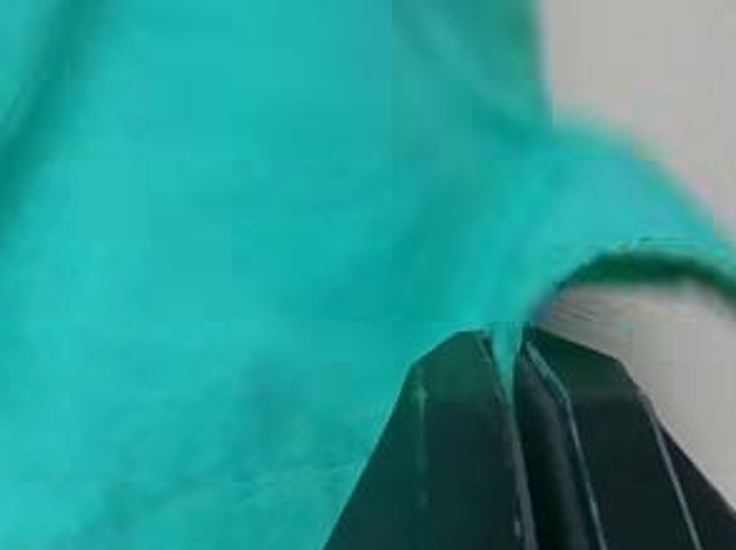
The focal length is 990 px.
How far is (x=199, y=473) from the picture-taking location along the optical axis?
8.9 cm

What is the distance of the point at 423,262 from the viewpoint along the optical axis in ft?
0.33

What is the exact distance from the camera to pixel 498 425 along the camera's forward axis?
2.83 inches

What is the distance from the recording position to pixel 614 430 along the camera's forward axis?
72 millimetres

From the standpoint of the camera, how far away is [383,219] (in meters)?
0.10

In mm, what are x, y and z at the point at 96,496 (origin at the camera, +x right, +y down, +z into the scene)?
(-24, 19, 87)

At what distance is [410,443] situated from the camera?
72 millimetres

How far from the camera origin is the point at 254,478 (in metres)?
0.09

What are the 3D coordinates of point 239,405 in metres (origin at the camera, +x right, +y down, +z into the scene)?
(-0.012, 0.012, 0.092)

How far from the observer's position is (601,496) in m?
0.07

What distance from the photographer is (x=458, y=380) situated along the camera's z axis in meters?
0.08

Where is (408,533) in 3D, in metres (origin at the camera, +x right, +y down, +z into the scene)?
(0.003, 0.017, 0.065)
